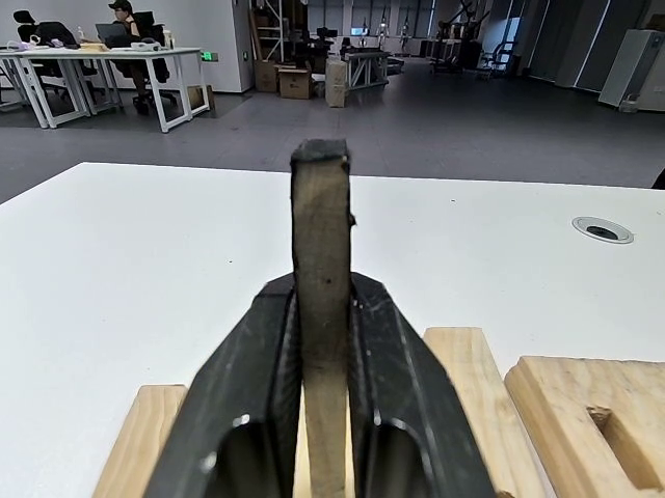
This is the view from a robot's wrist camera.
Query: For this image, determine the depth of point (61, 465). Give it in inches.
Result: 6.1 inches.
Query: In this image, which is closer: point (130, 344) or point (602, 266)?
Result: Point (130, 344).
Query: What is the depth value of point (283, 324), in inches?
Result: 2.8 inches.
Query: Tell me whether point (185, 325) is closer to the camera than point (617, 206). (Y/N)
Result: Y.
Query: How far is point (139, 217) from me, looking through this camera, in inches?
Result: 13.9 inches.
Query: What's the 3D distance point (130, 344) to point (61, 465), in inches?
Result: 3.0 inches.
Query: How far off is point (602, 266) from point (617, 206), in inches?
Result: 6.7 inches.
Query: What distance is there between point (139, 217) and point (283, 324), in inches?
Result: 13.9 inches.
